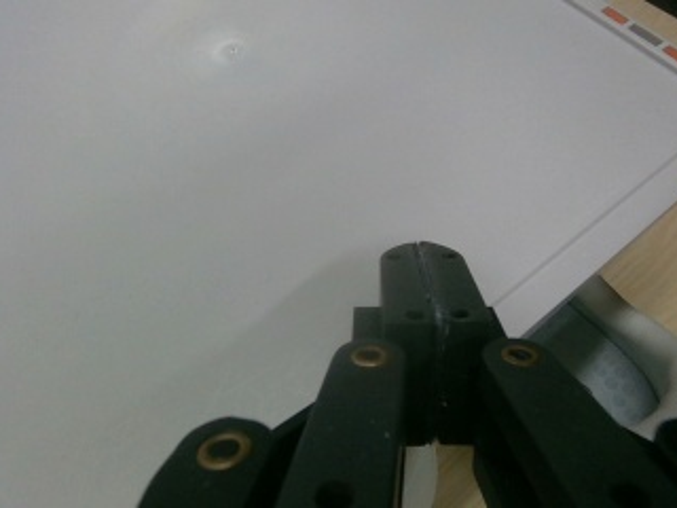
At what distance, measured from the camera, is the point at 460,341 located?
7.3 cm

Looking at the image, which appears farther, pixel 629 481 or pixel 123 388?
pixel 123 388

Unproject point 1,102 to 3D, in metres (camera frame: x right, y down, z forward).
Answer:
(-0.108, -0.049, 0.156)

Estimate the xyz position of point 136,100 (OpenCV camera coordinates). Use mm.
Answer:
(-65, -50, 155)

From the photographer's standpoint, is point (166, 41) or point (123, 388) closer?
point (123, 388)

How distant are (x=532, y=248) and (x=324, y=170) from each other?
0.06 meters

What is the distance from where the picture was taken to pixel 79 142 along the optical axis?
0.15 meters

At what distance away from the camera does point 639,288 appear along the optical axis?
288 mm

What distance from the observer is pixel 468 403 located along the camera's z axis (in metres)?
0.07

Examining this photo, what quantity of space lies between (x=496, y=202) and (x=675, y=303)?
24.0 centimetres

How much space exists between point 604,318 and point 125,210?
0.890ft

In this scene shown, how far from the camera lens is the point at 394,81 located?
0.501 feet

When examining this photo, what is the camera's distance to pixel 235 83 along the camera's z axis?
0.16m

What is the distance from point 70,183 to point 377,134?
91mm

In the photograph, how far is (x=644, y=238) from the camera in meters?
0.30

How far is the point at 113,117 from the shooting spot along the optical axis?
0.496 feet

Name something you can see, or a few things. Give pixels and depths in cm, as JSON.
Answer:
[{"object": "white box", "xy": [244, 159], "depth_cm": 14.1}]

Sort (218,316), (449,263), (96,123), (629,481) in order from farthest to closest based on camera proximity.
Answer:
(96,123), (218,316), (449,263), (629,481)
